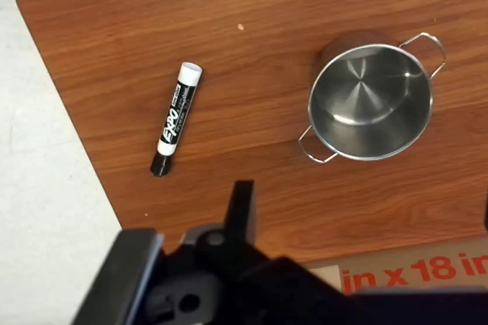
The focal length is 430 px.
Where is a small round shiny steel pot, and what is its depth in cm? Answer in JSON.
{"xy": [375, 109], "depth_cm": 38.7}
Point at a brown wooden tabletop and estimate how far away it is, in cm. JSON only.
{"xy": [252, 125], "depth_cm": 41.4}
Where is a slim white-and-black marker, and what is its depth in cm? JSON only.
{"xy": [176, 118], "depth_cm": 39.5}
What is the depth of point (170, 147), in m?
0.41
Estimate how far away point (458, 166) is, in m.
0.42
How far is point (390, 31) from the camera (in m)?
0.37
